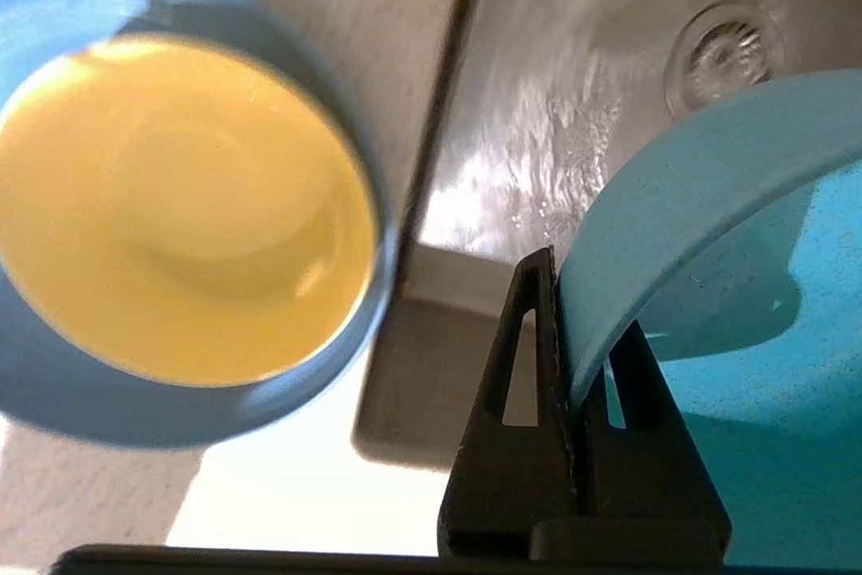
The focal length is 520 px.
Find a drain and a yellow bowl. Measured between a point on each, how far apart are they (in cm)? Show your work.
Drain: pixel (725, 55), depth ≈ 44.2 cm
Yellow bowl: pixel (185, 218), depth ≈ 20.8 cm
Gap in the image plane ≈ 36.0 cm
Depth gap = 44.2 - 20.8 = 23.4 cm
Total distance = sqrt(gap in the image plane^2 + depth gap^2) = sqrt(36.0^2 + 23.4^2) = 42.9 cm
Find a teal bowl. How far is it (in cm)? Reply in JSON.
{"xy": [799, 234], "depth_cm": 14.1}
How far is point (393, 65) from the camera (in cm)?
22.0
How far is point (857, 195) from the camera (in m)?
0.13
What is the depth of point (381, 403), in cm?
31.3
